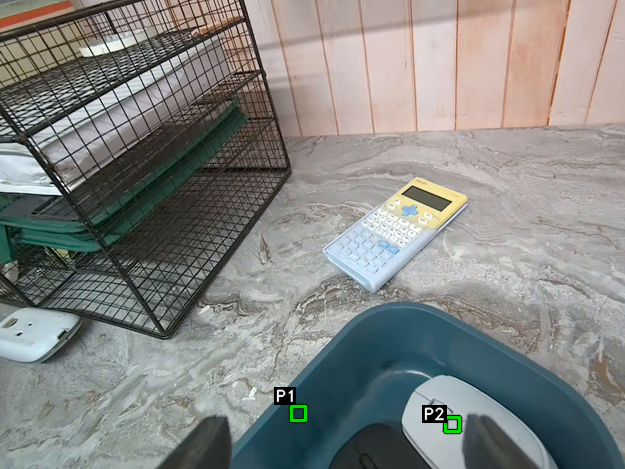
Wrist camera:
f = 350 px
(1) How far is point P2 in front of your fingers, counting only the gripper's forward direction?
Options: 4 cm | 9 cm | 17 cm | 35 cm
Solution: 9 cm
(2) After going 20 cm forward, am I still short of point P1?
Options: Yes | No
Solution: No
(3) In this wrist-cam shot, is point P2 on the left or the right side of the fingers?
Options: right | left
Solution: right
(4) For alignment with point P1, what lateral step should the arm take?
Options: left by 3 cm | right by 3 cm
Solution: left by 3 cm
